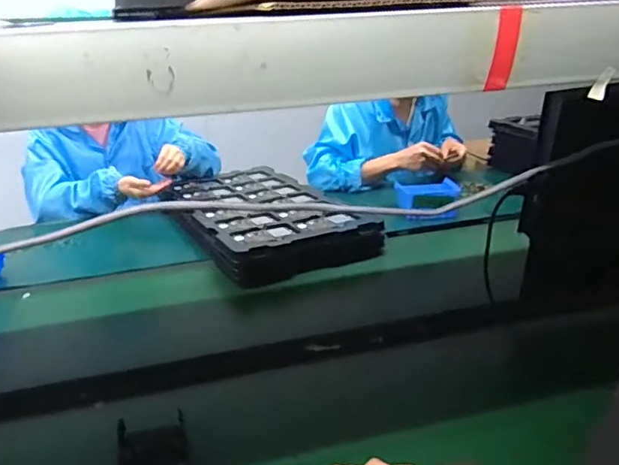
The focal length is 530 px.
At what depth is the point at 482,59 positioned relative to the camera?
35.4cm

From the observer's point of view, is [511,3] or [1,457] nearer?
[511,3]

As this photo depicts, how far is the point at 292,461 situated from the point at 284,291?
459 mm

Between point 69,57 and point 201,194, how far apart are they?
1.067 meters

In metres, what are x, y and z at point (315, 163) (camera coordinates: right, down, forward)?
(0.009, -0.192, 1.499)

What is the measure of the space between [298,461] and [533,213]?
1.698 feet

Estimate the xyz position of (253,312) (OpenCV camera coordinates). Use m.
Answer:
(-0.112, 0.153, 1.015)

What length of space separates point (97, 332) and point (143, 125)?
2.486ft

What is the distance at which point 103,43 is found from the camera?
0.269 m

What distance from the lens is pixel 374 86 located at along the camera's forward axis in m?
0.336

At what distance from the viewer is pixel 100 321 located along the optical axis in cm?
89.8

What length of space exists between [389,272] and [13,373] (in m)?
0.747

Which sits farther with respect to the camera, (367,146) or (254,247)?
(367,146)

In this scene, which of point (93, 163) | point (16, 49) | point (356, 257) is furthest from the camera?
point (93, 163)

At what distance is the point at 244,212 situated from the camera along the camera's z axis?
1.189 meters

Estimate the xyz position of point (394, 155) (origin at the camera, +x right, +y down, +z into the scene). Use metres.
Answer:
(0.217, -0.203, 1.462)

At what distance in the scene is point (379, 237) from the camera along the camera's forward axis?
110.9 centimetres

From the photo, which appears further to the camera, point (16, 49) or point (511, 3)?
point (511, 3)

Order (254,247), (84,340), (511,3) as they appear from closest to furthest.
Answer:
1. (511,3)
2. (84,340)
3. (254,247)

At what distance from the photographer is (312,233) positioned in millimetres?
1061

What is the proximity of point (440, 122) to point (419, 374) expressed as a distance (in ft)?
3.421

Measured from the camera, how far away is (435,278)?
1.178 meters

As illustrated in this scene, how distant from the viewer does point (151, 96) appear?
28.6cm
